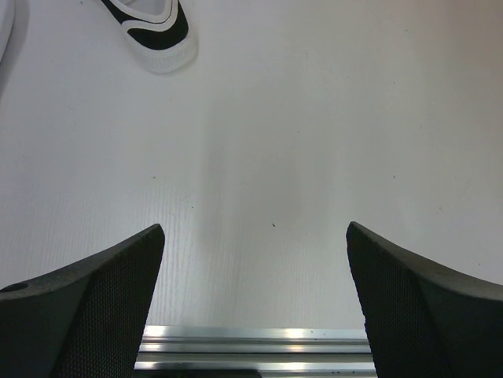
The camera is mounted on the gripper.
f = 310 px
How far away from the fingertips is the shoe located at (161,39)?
About 28.1 centimeters from the shoe located at (161,39).
